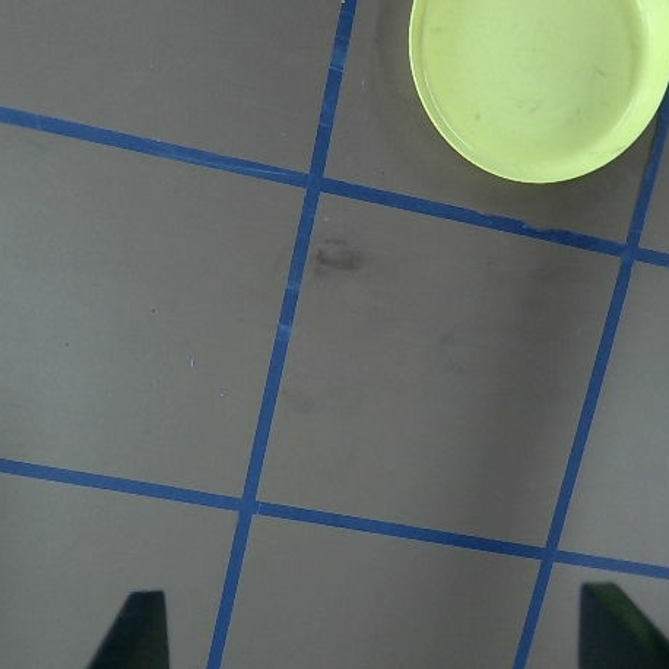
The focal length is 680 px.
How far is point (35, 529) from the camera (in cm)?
48.9
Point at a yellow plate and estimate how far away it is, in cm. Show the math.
Pixel: (539, 88)
Edges: (418, 91), (663, 91)
Size in the image = 663 - 418 = 245 px
Real size ≈ 17.1 cm
Distance = focal length · real size / size in the image = 680 · 17.1 / 245 = 47.5 cm
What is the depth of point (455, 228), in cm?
48.1
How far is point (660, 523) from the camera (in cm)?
53.2
